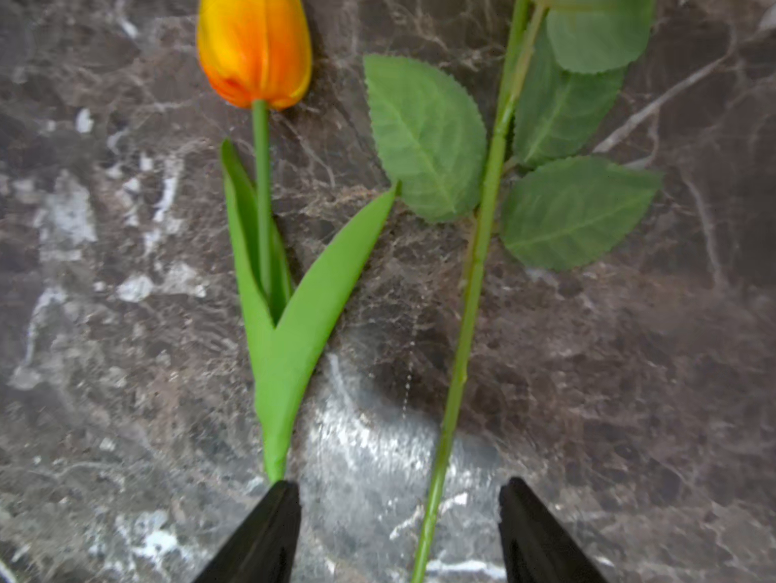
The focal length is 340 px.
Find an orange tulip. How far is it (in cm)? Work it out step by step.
Pixel: (253, 34)
Edges: (199, 54), (311, 54)
Span in the image = 311 - 199 = 112 px
True span ≈ 3.5 cm
Depth = focal length * true span / span in the image = 340 * 3.5 / 112 = 10.6 cm
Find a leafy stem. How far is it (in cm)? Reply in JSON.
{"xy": [521, 34], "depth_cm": 11.3}
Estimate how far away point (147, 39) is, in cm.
13.8
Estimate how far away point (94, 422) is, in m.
0.162
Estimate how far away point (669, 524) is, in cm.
12.5
